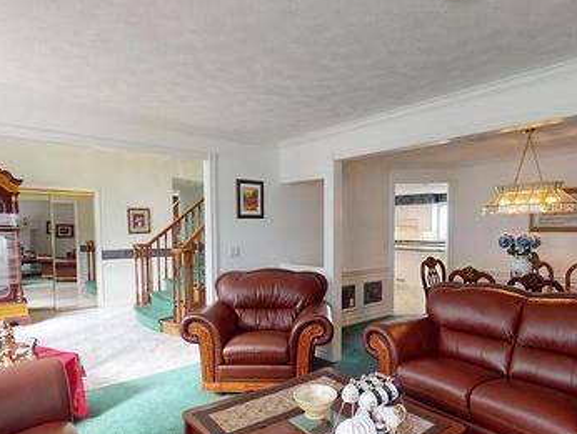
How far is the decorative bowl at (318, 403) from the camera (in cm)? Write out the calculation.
Opposite edges: (293, 395), (338, 395)
Physical size ≈ 22.0 cm
Apparent size = 338 - 293 = 45 px
Focal length ≈ 390 px
Distance from the camera = focal length · physical size / apparent size = 390 · 22.0 / 45 = 190.7 cm
